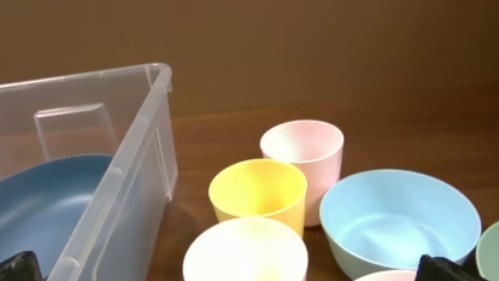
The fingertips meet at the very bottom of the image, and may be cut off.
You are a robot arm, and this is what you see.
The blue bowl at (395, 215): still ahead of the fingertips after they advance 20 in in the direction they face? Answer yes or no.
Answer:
no
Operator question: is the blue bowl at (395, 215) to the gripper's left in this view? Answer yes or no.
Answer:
no
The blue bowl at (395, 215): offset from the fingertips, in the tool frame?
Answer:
right: 5.7 in, down: 6.0 in, forward: 8.9 in
